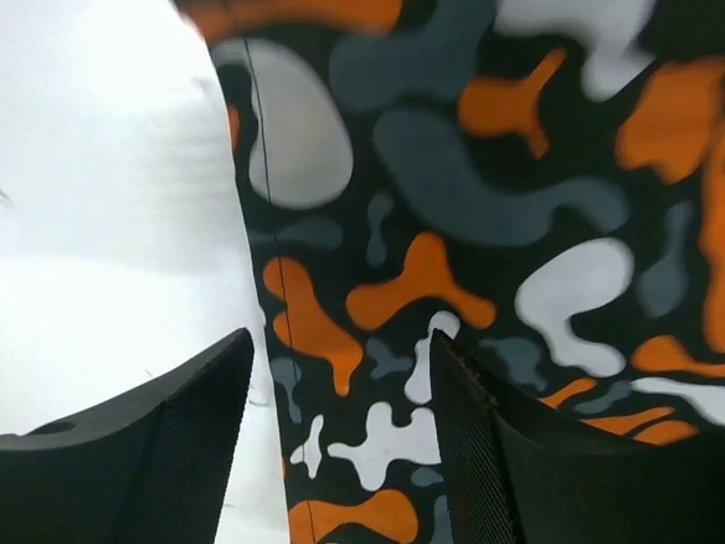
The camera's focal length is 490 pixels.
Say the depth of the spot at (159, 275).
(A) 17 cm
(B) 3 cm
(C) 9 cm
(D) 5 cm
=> A
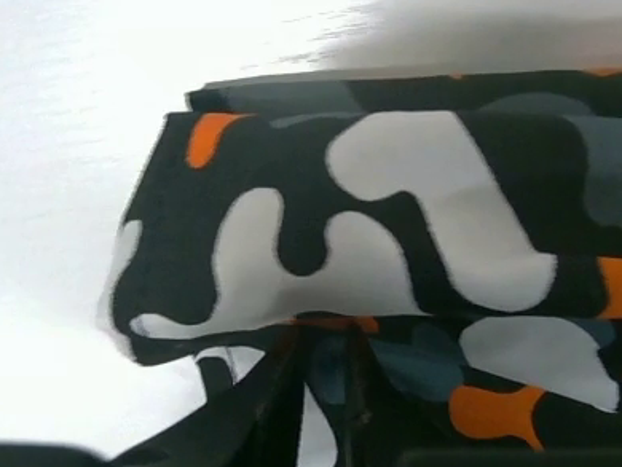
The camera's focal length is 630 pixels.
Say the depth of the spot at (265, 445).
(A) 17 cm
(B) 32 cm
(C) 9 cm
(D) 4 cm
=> C
